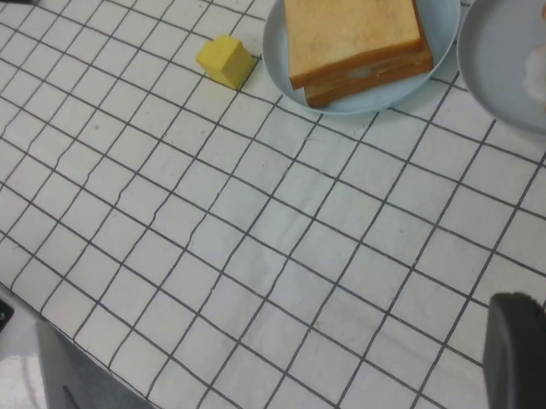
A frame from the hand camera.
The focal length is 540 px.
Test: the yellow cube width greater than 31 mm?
yes
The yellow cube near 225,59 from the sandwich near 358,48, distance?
134 mm
